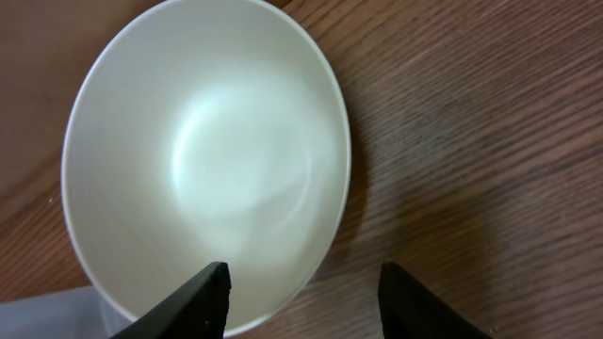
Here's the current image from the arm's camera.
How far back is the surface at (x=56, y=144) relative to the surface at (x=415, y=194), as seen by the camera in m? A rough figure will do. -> 0.06m
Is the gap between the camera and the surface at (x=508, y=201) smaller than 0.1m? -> no
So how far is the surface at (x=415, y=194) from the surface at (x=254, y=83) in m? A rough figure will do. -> 0.12m
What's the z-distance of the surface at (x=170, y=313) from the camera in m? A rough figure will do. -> 0.06m
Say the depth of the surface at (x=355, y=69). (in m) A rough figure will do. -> 0.19m
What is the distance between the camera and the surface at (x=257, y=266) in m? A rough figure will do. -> 0.20m
